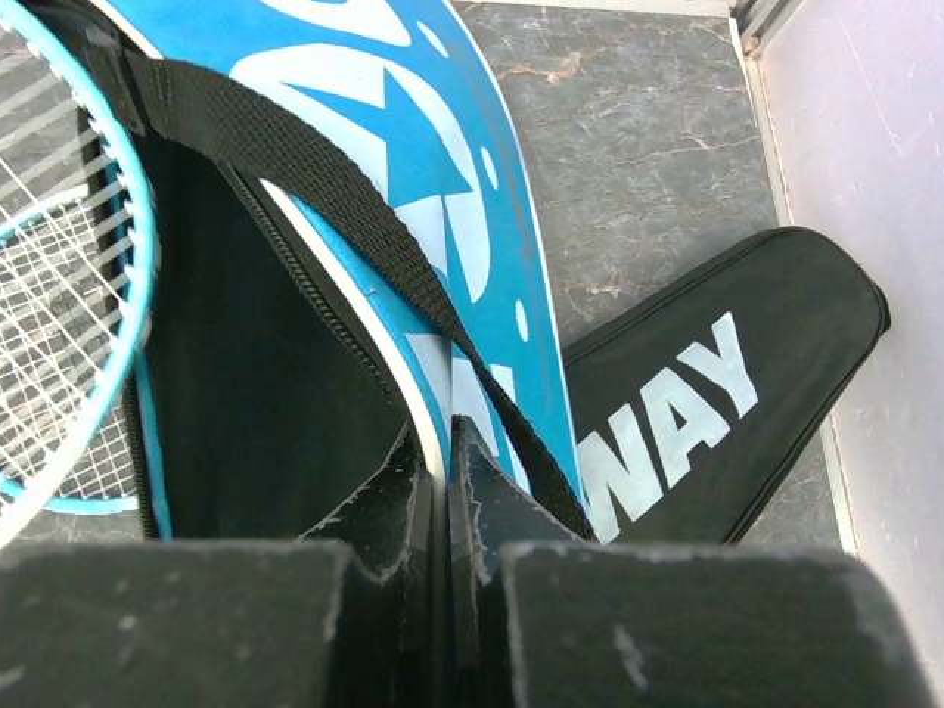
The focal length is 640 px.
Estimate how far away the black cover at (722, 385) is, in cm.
35.3
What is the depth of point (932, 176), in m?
0.369
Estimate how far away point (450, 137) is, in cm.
18.9
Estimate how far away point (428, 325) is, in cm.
13.3
